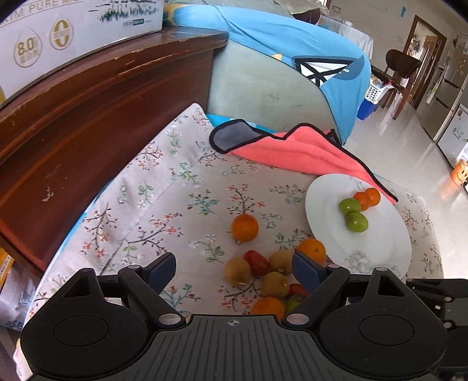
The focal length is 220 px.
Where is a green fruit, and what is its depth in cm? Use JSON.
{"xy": [356, 221], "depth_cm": 26.6}
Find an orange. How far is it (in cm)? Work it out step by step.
Position in the image: (244, 228)
Edges: (231, 228), (258, 228)
Size in pixels = 258 - 231 = 27 px
Physical size: about 3.1 cm
Depth = focal length * physical size / size in pixels = 220 * 3.1 / 27 = 25.3 cm
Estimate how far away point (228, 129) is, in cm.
36.1
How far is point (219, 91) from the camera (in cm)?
43.2
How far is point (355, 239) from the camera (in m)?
0.274
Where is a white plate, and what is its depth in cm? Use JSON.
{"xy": [384, 245], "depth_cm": 27.4}
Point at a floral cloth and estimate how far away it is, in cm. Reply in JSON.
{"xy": [176, 199], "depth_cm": 27.6}
